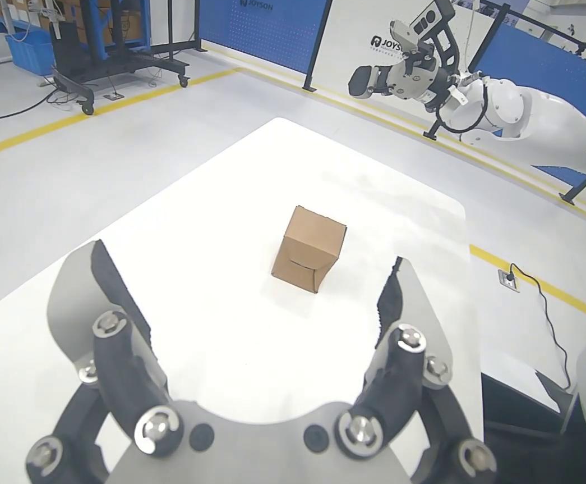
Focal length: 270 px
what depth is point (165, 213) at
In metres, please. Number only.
0.43

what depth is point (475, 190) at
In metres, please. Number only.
2.34

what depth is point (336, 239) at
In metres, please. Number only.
0.38

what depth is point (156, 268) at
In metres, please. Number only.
0.35

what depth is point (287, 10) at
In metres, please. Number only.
2.72

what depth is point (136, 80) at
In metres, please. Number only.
2.21

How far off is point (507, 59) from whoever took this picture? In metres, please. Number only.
2.32

